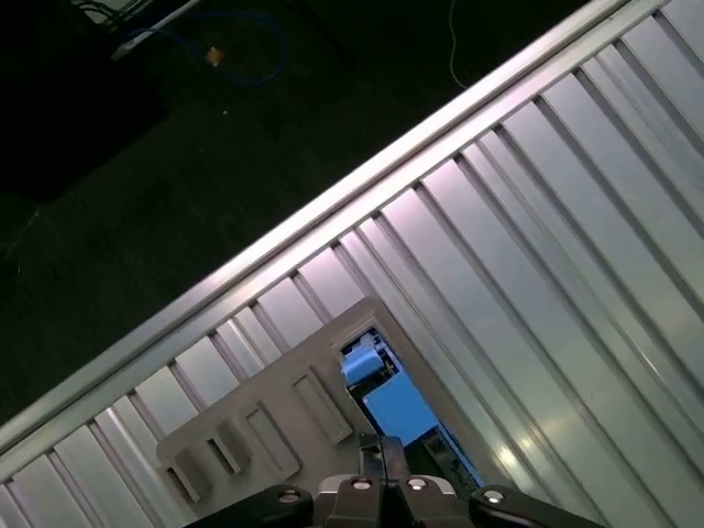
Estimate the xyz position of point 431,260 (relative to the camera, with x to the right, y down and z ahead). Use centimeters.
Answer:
(6.2, -0.7, 34.0)

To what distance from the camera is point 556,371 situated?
1.094ft

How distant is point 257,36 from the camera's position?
1175 millimetres

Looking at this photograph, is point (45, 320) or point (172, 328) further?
point (45, 320)

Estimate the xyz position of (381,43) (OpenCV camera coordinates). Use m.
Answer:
(0.077, -0.608, 1.163)

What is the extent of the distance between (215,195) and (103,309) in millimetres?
422

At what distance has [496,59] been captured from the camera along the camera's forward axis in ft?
3.760

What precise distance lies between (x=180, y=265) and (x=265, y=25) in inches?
27.12

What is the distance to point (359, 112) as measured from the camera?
115.0cm

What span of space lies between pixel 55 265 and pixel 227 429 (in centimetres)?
109.5

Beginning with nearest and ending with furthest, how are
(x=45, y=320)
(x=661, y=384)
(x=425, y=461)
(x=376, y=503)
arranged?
(x=376, y=503) → (x=425, y=461) → (x=661, y=384) → (x=45, y=320)

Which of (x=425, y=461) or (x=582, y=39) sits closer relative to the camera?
(x=425, y=461)

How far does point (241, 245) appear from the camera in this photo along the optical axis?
3.720ft

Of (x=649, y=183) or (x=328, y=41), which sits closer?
(x=649, y=183)

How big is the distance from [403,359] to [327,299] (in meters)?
0.074

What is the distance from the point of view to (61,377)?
3.727ft

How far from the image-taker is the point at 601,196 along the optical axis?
0.339 m

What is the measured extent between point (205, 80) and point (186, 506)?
112.5 centimetres

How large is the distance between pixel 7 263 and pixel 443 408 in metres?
1.294

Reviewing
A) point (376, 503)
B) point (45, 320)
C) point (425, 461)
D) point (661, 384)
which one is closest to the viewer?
point (376, 503)

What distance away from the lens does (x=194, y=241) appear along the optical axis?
114.2cm

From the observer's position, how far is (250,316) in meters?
0.341

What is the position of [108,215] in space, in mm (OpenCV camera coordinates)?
(-654, -145, 1157)
